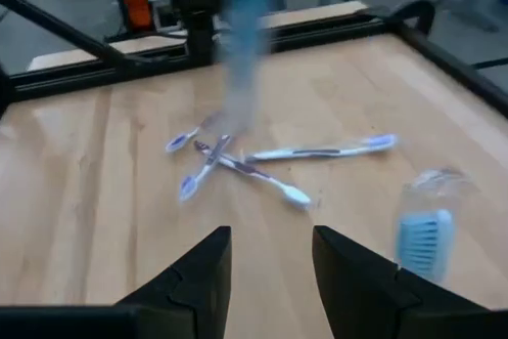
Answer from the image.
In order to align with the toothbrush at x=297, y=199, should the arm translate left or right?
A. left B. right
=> B
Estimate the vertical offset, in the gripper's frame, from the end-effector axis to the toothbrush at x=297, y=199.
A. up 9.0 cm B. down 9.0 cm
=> B
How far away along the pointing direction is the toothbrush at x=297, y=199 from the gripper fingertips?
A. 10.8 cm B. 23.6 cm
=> B
